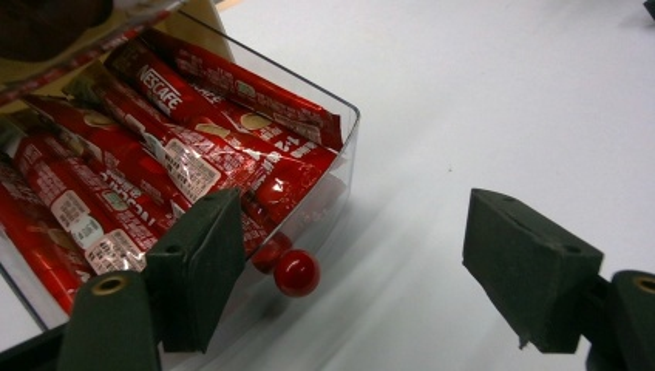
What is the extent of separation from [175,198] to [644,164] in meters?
0.226

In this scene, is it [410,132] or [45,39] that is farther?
[410,132]

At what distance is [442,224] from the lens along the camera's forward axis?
168mm

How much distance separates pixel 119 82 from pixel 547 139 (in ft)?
0.759

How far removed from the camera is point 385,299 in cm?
14.9

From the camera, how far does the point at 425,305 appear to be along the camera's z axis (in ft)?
0.474

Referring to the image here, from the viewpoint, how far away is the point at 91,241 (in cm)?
11.5

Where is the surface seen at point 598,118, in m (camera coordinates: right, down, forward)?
(0.162, -0.040, 0.199)

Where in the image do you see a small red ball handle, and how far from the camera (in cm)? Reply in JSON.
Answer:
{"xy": [298, 274], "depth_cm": 12.3}

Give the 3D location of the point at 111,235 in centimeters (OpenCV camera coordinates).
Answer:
(-7.5, 1.7, 11.5)

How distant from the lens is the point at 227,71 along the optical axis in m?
0.153

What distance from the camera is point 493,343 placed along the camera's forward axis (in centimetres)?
13.0

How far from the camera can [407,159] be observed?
20.1cm

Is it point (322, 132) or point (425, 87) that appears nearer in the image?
point (322, 132)

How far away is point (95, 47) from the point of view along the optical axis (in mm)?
122

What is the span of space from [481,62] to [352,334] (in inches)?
8.67

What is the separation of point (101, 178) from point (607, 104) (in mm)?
278
